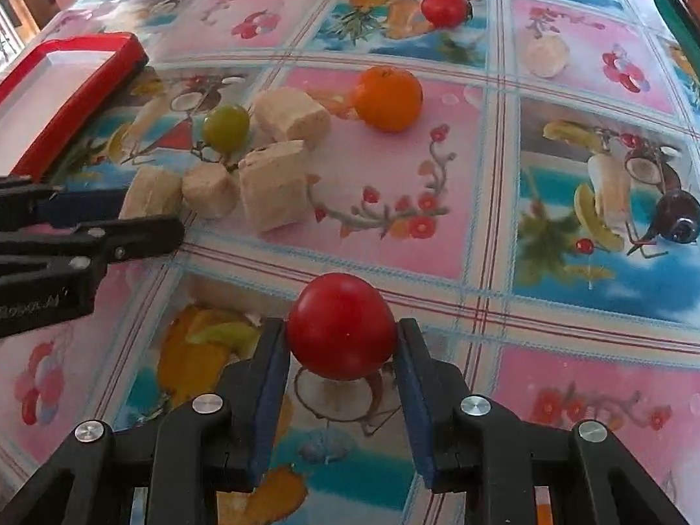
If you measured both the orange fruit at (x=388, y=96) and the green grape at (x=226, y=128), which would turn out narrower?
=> green grape
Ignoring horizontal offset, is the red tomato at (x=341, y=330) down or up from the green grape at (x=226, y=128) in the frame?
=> down
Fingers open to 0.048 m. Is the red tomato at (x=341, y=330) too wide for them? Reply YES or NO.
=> NO
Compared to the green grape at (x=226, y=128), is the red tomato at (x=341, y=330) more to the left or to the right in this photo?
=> right
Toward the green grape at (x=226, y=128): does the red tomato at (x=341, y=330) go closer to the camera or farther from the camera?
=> farther
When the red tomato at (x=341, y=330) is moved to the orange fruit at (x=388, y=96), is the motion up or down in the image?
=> up
